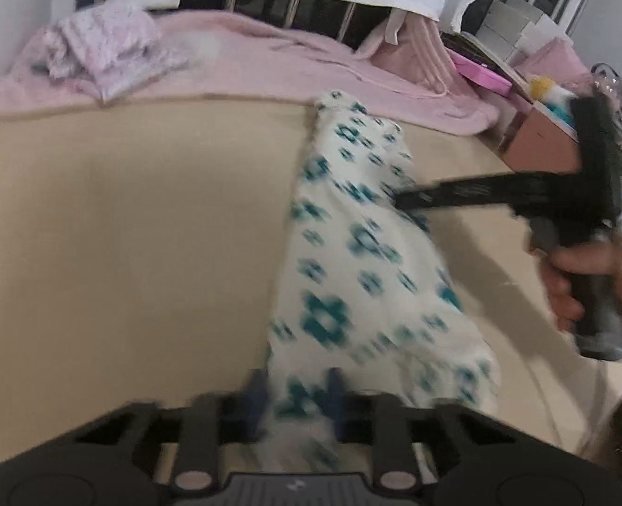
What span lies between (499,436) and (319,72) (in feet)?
1.93

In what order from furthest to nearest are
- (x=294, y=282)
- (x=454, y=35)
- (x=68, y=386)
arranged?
(x=454, y=35) → (x=294, y=282) → (x=68, y=386)

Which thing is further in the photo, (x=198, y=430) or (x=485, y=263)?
(x=485, y=263)

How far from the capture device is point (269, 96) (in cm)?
42.3

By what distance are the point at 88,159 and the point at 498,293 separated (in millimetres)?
393

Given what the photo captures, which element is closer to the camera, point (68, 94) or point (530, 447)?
point (530, 447)

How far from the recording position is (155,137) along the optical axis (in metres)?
0.31

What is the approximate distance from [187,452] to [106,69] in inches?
16.84

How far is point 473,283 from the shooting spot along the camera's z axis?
0.29 m

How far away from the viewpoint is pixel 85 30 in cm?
29.4

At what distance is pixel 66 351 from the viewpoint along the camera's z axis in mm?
150

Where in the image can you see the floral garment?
(363, 257)

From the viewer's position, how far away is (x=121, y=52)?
329mm

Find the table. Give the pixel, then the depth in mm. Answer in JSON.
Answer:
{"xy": [110, 238], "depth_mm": 210}

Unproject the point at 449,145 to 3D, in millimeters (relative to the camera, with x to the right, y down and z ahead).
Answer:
(226, -180, 525)

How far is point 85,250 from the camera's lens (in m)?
0.20

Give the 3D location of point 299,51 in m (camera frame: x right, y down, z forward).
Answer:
(-0.017, -0.390, 0.595)

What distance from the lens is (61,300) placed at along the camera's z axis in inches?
6.63

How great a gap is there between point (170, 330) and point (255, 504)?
5.85 inches
